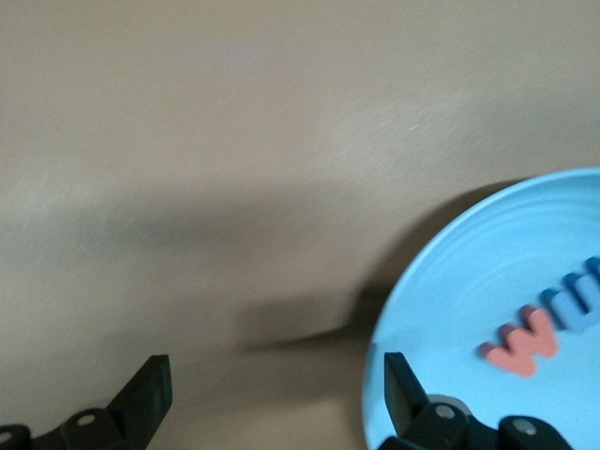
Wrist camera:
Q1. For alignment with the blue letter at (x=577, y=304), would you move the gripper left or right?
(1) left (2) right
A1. (2) right

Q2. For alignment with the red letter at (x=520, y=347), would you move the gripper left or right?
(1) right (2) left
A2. (1) right

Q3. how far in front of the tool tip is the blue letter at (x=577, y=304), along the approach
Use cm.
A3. 1.4 centimetres.

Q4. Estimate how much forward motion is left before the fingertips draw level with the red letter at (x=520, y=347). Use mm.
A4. 9 millimetres.

